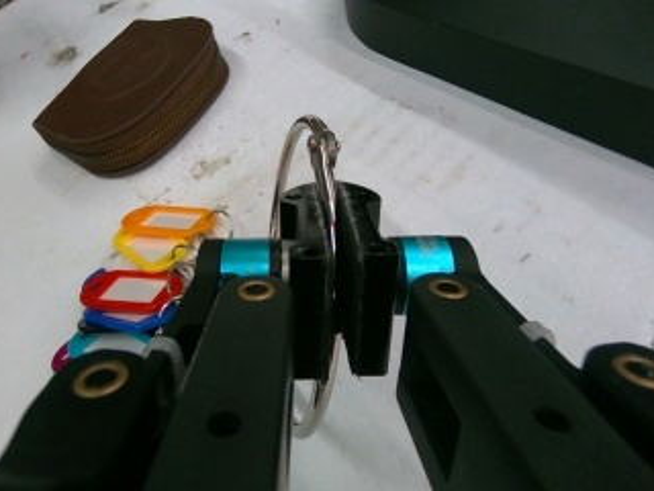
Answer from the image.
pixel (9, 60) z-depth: 34.8 centimetres
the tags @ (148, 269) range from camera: 18.3 centimetres
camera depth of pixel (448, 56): 20.4 centimetres
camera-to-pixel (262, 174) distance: 20.8 centimetres
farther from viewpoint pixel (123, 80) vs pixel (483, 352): pixel (123, 80)
